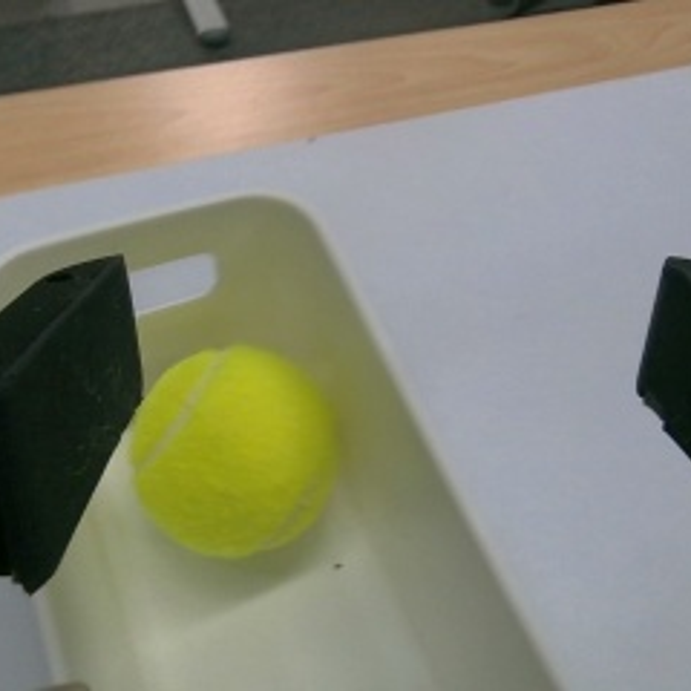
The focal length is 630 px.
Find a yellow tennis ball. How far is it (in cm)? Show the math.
Pixel: (234, 447)
Edges: (218, 350), (252, 555)
Apparent size = √((252 − 218)² + (555 − 350)²) = 208 px
Actual size ≈ 6.5 cm
Distance = focal length × actual size ÷ apparent size = 630 × 6.5 ÷ 208 = 19.7 cm
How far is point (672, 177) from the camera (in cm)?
36.4
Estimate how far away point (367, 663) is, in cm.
21.2
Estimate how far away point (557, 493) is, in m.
0.25
